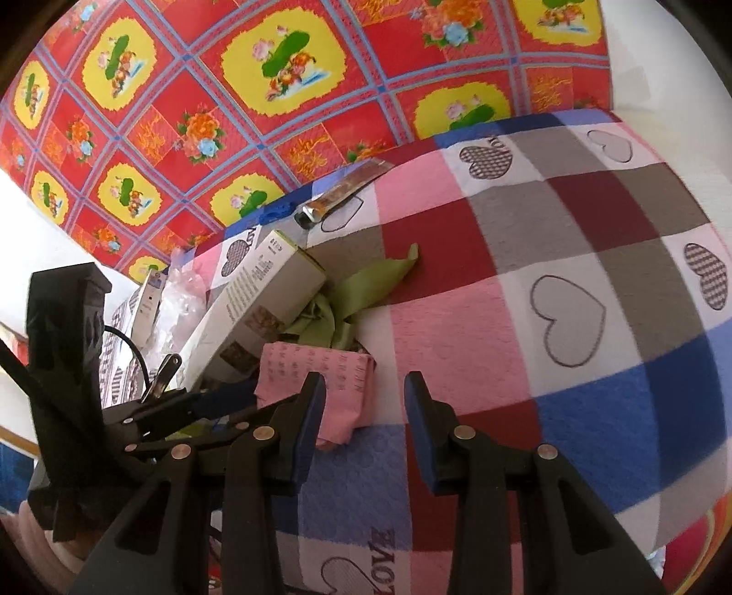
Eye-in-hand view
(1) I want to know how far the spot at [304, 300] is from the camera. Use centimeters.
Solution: 20.6 centimeters, roughly.
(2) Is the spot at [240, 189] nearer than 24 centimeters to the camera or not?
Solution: No.
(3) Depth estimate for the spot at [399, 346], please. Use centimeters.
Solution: Estimated at 17.4 centimeters.
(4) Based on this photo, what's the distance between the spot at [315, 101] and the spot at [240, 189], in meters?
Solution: Roughly 0.155 meters.
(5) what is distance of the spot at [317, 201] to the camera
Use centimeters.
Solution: I'd estimate 27.1 centimeters.
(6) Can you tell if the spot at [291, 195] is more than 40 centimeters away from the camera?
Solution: No.
